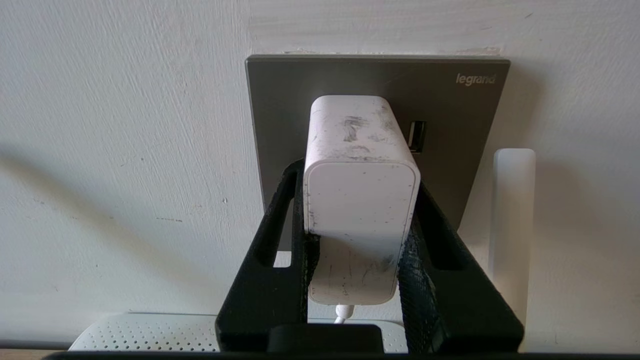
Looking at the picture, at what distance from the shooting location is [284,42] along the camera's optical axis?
0.115m

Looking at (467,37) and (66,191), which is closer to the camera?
(467,37)

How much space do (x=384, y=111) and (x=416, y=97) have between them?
0.016 metres

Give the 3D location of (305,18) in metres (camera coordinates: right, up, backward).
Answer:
(-0.005, 0.057, -0.110)

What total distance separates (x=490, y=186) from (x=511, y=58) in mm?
56

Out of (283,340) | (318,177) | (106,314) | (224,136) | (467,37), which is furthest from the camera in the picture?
(106,314)

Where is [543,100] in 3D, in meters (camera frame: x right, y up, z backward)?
(0.085, 0.033, -0.122)

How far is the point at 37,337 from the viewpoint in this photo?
23.3 centimetres

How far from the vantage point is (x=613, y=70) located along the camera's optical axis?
0.377 ft

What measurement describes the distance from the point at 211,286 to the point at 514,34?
193mm

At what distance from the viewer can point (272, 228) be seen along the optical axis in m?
0.094

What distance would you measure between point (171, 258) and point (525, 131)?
18.6 cm

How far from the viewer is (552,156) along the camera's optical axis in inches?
5.32

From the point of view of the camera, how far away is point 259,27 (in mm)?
113

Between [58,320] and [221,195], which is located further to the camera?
[58,320]

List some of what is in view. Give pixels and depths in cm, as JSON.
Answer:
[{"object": "dark grey wall socket", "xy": [465, 100], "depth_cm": 11.5}, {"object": "adapter", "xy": [361, 200], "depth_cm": 9.1}, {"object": "router", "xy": [150, 332], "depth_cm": 20.1}]

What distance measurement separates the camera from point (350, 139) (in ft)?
0.305

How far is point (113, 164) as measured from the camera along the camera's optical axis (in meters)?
0.150
